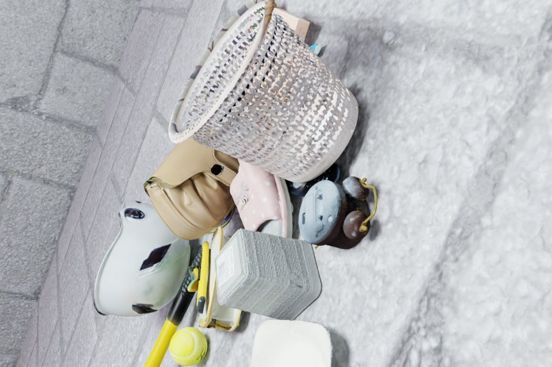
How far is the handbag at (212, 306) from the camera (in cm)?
90.3
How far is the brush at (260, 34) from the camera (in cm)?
102.1
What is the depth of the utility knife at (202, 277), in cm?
88.6
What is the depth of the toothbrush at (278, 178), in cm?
85.6
